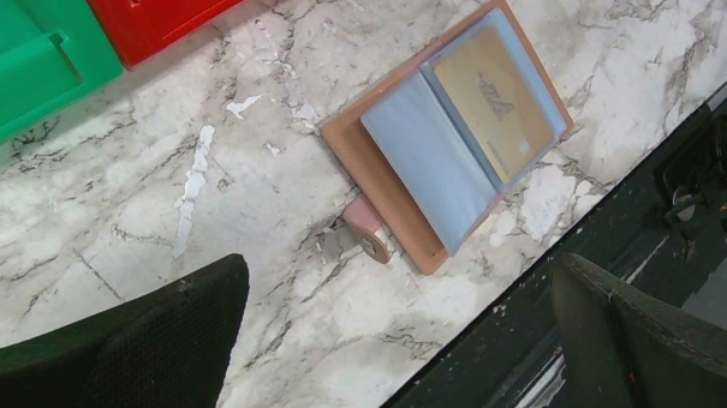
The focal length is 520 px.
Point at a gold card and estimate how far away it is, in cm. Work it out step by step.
Pixel: (477, 73)
Edge pixels: (461, 46), (530, 161)
Size in the image = √((530 − 461)² + (161 − 46)²) = 134 px
Actual size ≈ 8.6 cm
Depth = focal length × actual size / size in the image = 520 × 8.6 / 134 = 33.4 cm
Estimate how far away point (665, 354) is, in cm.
8.2
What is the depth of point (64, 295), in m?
0.21
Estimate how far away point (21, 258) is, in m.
0.21
